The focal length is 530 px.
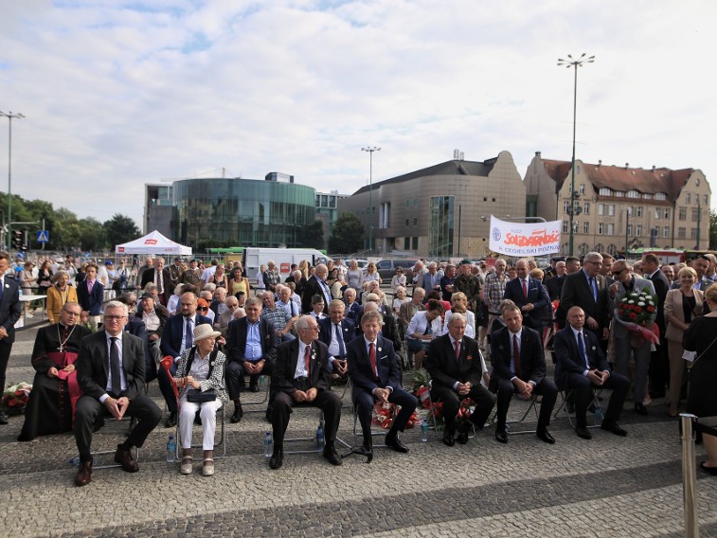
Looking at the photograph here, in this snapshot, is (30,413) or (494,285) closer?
(30,413)

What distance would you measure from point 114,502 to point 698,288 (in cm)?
848

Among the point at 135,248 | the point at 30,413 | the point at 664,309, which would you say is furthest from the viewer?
the point at 135,248

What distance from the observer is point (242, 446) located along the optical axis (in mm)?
5855

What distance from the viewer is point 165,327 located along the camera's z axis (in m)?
7.13

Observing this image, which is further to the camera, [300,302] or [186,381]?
[300,302]

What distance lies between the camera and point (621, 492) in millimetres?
4800

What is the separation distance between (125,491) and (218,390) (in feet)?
4.31

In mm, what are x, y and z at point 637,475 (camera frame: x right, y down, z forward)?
(2724, 2019, 5169)

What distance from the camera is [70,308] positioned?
608 cm

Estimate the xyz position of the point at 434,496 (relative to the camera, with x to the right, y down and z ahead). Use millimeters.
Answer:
(666, 2005, 4652)

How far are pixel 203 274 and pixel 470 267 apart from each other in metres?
8.64

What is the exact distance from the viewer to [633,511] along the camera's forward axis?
4432mm

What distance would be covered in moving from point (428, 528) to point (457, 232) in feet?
247

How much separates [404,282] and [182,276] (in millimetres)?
5568

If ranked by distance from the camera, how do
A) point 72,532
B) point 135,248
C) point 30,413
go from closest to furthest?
point 72,532, point 30,413, point 135,248

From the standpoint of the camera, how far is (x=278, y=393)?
18.5ft

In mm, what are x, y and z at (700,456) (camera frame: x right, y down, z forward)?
(3710, 2031, 5758)

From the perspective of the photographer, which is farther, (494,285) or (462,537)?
(494,285)

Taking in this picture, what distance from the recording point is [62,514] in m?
4.12

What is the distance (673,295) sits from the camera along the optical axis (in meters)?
7.06

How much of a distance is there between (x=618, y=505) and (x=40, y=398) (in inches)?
233

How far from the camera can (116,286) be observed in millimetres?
18758
